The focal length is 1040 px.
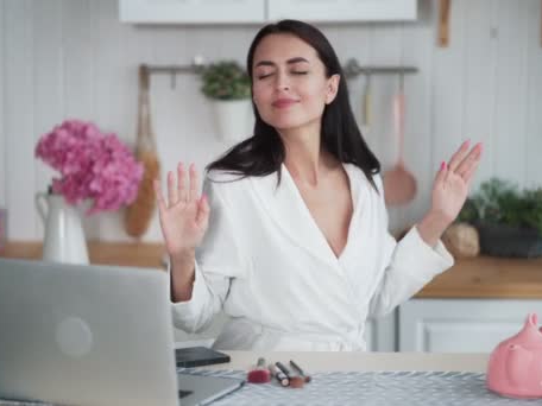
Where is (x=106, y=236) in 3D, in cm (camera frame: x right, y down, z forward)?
(-56, 12, 357)

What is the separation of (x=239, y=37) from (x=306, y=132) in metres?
1.29

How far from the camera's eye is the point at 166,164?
352cm

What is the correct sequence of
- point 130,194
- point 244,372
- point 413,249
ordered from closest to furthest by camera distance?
1. point 244,372
2. point 413,249
3. point 130,194

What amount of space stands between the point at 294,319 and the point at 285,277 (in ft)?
0.30

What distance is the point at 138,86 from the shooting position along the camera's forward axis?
11.5 feet

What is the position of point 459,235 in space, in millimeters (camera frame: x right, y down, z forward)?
(589, 102, 3273)

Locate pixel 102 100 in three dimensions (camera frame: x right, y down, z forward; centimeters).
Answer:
(-57, -35, 350)

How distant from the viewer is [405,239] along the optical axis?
2.23 m

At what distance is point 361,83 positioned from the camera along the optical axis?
11.3 ft

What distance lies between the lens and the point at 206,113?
349cm

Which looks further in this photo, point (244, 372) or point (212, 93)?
point (212, 93)

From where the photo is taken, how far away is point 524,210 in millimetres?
3267

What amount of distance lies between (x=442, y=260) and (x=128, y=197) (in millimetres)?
1259

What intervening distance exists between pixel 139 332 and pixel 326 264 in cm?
66

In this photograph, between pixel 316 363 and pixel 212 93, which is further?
pixel 212 93

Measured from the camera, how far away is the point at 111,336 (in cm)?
158

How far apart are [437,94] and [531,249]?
0.60m

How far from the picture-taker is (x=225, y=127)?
3.36 metres

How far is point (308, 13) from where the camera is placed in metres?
3.08

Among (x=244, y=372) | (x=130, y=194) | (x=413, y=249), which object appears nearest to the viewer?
(x=244, y=372)

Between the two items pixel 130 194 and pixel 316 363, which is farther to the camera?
pixel 130 194

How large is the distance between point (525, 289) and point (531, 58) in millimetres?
851
